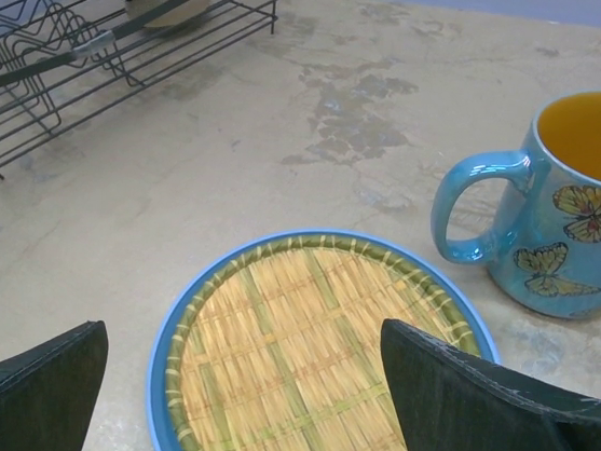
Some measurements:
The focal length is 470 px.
fingertip distance (the mug at [597, 209]): 19.7 cm
